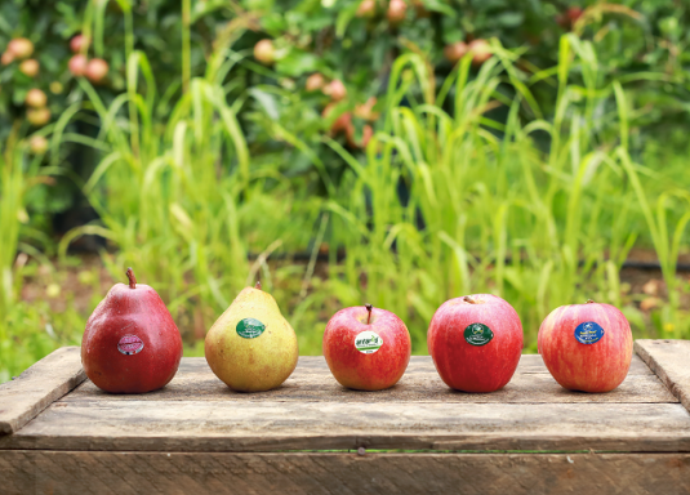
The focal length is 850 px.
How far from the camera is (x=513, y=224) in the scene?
8.23 ft

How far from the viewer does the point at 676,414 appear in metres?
1.07

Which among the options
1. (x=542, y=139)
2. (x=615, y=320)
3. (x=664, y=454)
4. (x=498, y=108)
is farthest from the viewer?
(x=542, y=139)

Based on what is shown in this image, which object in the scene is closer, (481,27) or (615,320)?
(615,320)

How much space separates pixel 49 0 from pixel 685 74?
2.47 metres

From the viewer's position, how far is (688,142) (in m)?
5.11

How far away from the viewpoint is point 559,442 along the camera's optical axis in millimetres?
986

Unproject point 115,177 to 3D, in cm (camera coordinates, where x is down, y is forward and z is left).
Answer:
(-24, 287, 77)

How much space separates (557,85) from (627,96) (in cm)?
36

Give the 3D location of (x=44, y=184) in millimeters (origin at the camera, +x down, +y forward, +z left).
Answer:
(-268, 3648, 1282)

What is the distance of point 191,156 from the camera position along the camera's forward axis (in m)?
2.54

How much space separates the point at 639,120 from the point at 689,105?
0.22 m

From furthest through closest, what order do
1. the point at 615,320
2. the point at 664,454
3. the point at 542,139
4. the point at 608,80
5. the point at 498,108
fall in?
the point at 542,139 > the point at 498,108 > the point at 608,80 > the point at 615,320 > the point at 664,454

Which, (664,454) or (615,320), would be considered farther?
(615,320)

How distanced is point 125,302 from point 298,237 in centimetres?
194

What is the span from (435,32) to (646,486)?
6.95 feet

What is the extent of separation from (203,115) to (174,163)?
9.8 inches

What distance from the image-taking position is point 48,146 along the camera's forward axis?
3.31 metres

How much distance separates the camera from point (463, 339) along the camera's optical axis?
45.4 inches

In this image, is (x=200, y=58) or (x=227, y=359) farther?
(x=200, y=58)

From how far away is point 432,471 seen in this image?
3.29ft

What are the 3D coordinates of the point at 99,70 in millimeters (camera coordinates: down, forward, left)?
(-644, 3087, 888)

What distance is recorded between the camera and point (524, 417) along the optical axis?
1.05 meters
